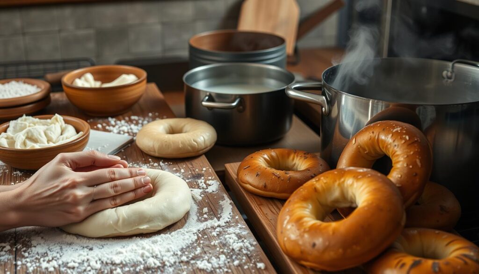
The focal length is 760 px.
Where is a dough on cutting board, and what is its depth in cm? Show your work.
Position in the image: (141, 210)
Opposite edges: (66, 231), (190, 191)
Size in pixels = √((190 − 66)² + (231 − 191)²) = 130 px
Physical size ≈ 17.9 cm
Distance from the camera = focal length × physical size ÷ size in pixels = 760 × 17.9 ÷ 130 = 104.6 cm
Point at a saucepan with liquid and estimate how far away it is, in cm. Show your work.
Position in the image: (240, 101)
Opposite edges: (185, 87), (292, 113)
Size in pixels = √((292 − 185)² + (113 − 87)²) = 110 px
Physical size ≈ 19.0 cm
Distance from the camera = focal length × physical size ÷ size in pixels = 760 × 19.0 ÷ 110 = 131.3 cm
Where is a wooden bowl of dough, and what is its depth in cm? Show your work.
Position in the image: (105, 94)
Opposite edges: (65, 92), (145, 86)
Size in pixels = √((145 − 65)² + (92 − 86)²) = 80 px
Physical size ≈ 14.9 cm
Distance from the camera = focal length × physical size ÷ size in pixels = 760 × 14.9 ÷ 80 = 141.6 cm
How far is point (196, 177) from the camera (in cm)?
118.6
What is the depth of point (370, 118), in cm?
106.8
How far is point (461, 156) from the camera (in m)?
1.06
